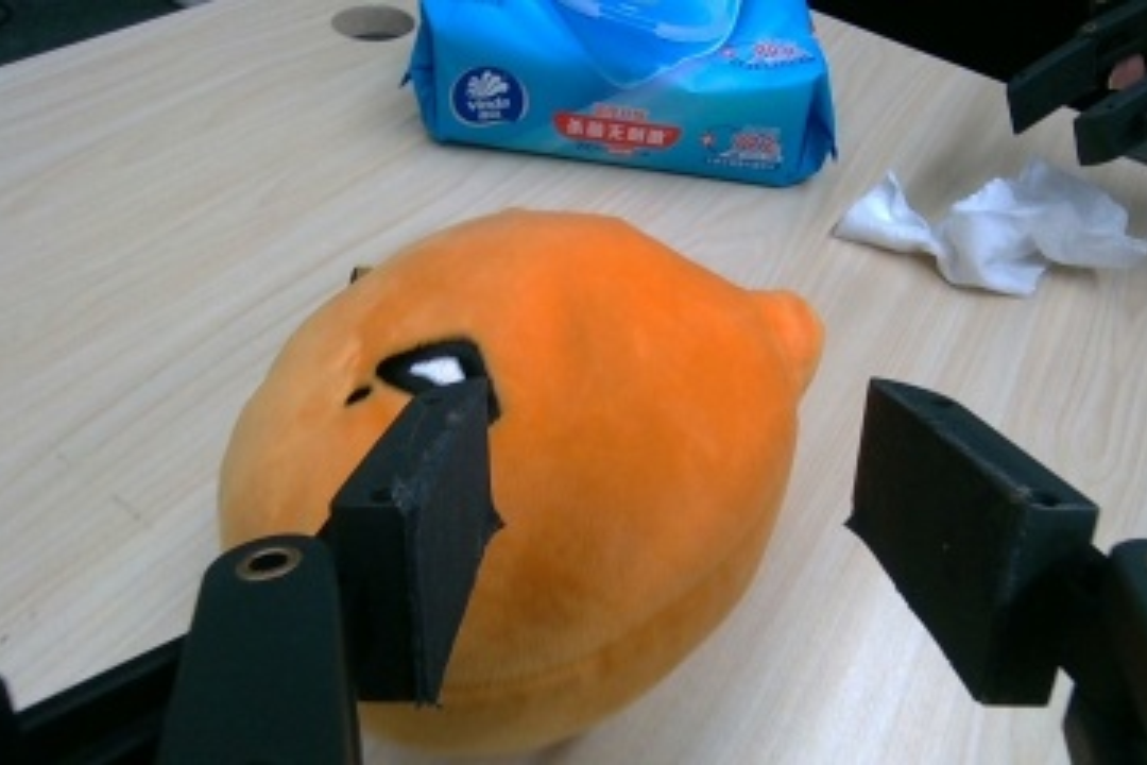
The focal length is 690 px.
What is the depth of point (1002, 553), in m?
0.071
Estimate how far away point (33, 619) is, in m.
0.188
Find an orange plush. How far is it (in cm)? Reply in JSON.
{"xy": [651, 361], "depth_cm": 14.0}
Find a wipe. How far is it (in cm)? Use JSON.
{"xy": [1040, 218], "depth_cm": 31.2}
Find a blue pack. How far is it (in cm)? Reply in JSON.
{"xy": [673, 87], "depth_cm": 31.4}
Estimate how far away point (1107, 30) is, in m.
0.295
